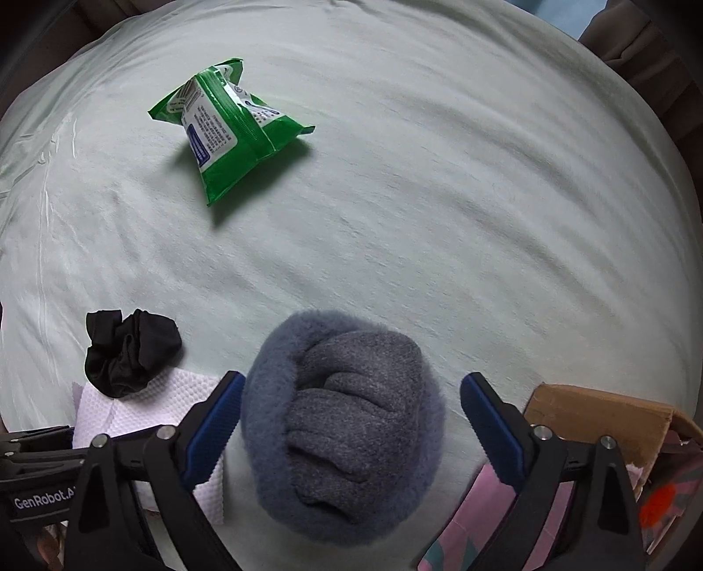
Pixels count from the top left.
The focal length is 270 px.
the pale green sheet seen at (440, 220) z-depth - 14.2 cm
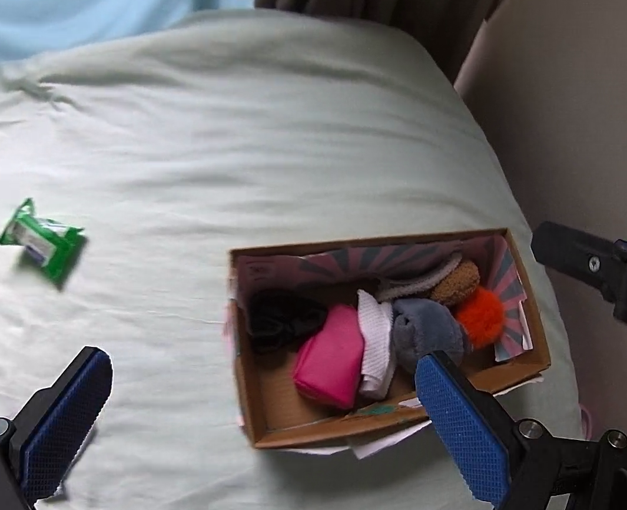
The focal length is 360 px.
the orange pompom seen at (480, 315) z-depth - 37.0 cm
